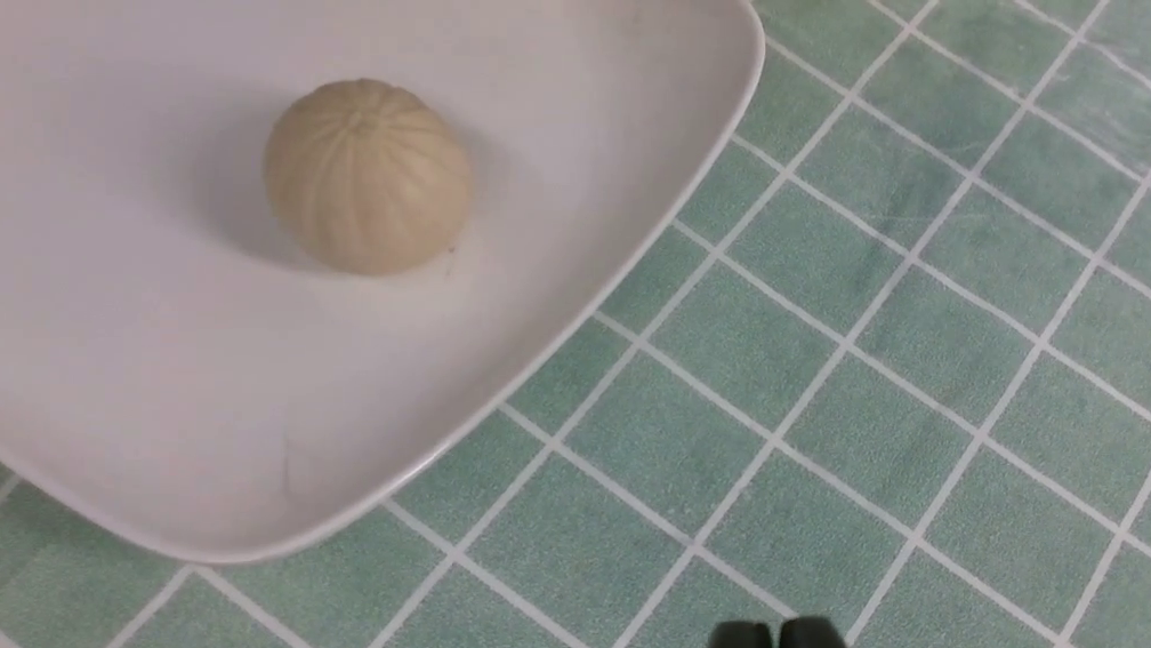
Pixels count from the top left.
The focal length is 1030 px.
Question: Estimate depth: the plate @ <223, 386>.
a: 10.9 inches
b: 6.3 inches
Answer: a

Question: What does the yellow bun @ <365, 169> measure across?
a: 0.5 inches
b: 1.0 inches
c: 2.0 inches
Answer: c

